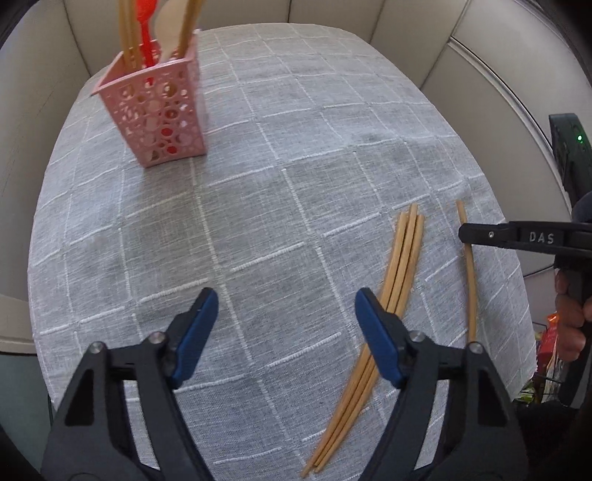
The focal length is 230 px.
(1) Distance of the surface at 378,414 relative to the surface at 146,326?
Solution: Roughly 0.173 m.
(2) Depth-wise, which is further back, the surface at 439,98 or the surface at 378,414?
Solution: The surface at 439,98.
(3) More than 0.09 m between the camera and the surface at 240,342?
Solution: Yes.
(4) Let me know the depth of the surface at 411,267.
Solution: Roughly 0.153 m.
